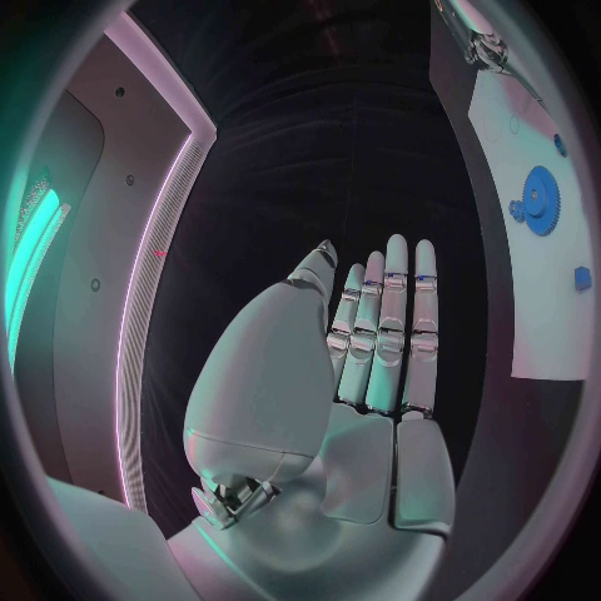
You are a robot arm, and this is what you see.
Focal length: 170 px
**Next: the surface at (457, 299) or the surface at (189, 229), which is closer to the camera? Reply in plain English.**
Looking at the surface at (457, 299) and the surface at (189, 229), what sits nearer the lens is the surface at (457, 299).

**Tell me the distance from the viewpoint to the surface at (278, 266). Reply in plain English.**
The surface at (278, 266) appears at a camera distance of 69.9 cm.

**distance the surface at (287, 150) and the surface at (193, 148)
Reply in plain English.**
A string stretched from the surface at (287, 150) to the surface at (193, 148) would measure 93.5 cm.

